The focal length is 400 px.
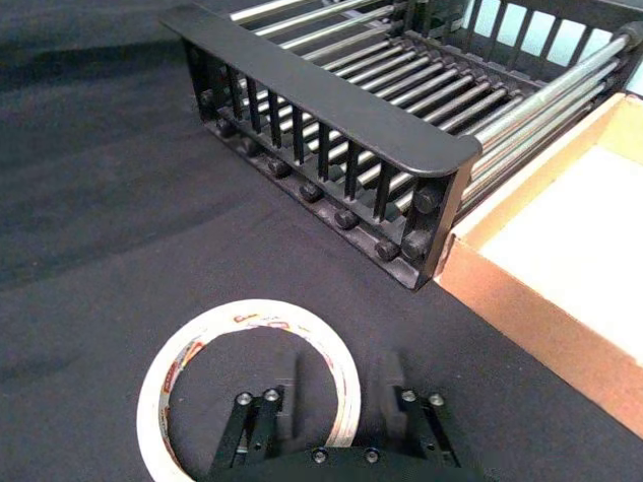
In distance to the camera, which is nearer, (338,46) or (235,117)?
(235,117)

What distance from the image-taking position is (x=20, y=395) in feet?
0.582

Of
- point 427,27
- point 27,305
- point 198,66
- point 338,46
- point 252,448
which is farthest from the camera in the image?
point 427,27

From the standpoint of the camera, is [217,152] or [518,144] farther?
[217,152]

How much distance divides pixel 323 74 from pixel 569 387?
18.5cm

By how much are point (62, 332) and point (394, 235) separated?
0.577 ft

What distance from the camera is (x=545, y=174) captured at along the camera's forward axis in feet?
0.794

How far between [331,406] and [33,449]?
0.408 feet

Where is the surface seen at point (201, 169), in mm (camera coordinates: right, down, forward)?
(-85, -50, 284)

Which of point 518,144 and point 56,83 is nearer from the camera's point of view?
point 518,144

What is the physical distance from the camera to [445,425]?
0.147 meters

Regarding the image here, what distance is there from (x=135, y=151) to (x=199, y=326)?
0.568 feet

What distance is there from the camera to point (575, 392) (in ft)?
0.579

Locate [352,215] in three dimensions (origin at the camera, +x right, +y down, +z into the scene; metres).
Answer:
(0.018, -0.015, 0.233)

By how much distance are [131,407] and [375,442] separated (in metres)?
0.107

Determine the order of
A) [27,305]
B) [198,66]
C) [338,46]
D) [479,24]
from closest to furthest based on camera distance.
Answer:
[27,305] < [198,66] < [338,46] < [479,24]

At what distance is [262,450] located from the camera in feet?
0.448

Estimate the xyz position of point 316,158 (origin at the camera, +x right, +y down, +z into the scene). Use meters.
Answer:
(-0.003, -0.053, 0.257)

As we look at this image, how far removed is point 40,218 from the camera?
253 millimetres

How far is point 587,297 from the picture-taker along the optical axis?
0.209 m

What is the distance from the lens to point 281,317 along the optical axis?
0.196 metres

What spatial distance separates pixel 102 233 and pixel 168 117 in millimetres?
132

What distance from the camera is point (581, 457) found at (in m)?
0.159
